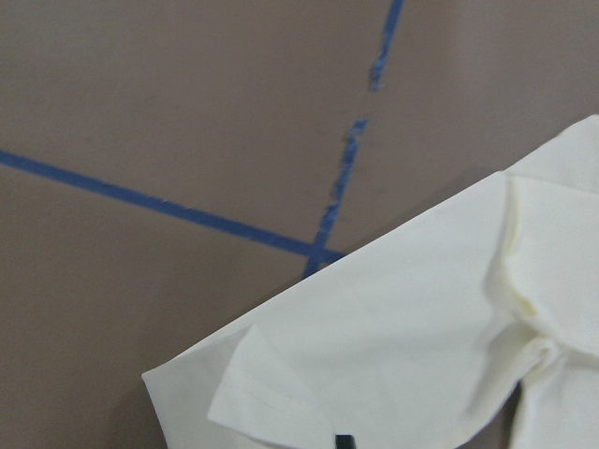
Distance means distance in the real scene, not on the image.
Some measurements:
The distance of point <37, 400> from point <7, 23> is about 31 cm.
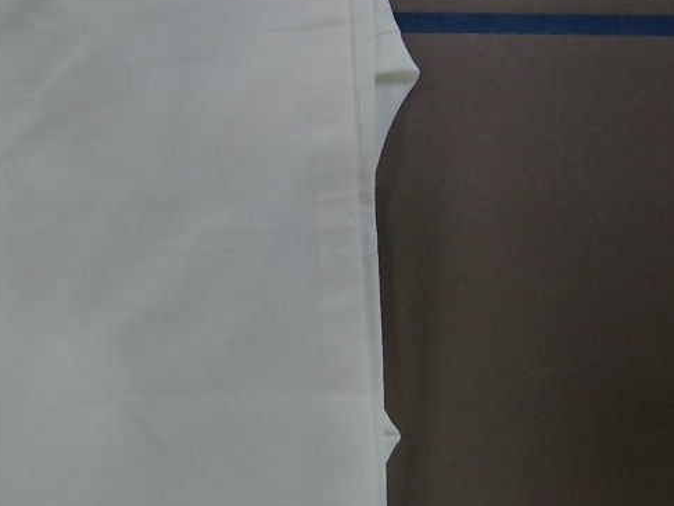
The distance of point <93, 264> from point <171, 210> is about 4 cm.
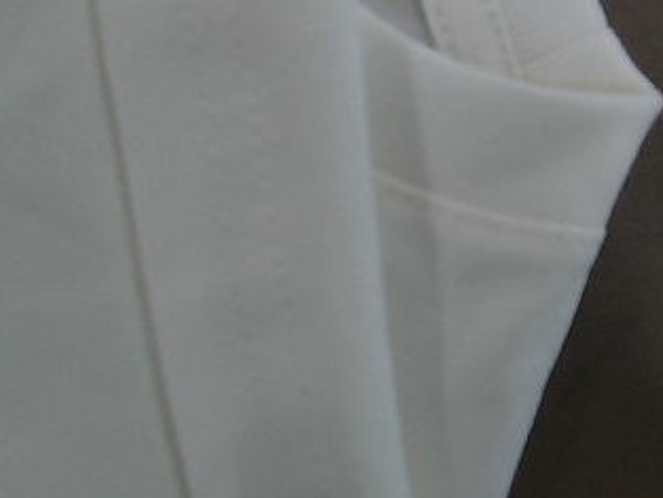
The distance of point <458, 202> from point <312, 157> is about 2 cm.
